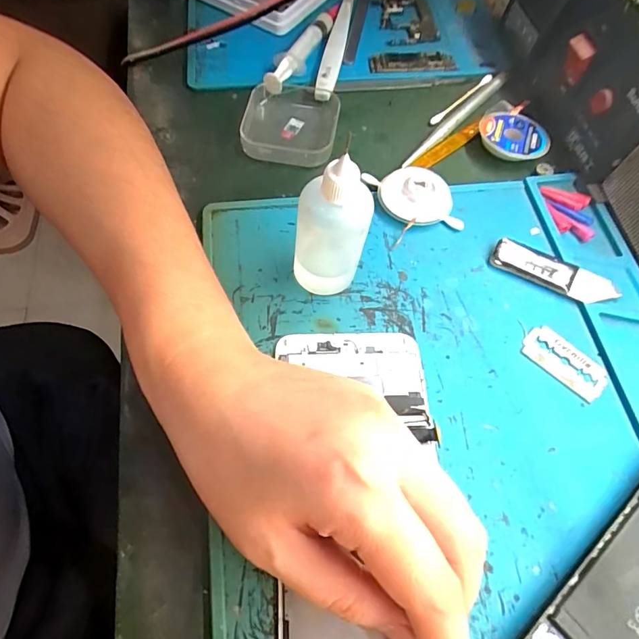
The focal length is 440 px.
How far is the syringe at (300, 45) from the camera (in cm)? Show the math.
Endpoints: (335, 6), (266, 91)
True span ≈ 8.2 cm
Span in pixels = √((335 - 266)² + (91 - 6)²) = 109 px
Depth = focal length × true span / span in pixels = 440 × 8.2 / 109 = 33.1 cm
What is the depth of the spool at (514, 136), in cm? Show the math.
Endpoints: (480, 136), (549, 136)
True span ≈ 4.6 cm
Span in pixels = 549 - 480 = 69 px
Depth = focal length × true span / span in pixels = 440 × 4.6 / 69 = 29.3 cm
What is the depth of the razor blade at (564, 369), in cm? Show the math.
Endpoints: (526, 334), (603, 391)
True span ≈ 4.9 cm
Span in pixels = √((603 - 526)² + (391 - 334)²) = 96 px
Depth = focal length × true span / span in pixels = 440 × 4.9 / 96 = 22.5 cm
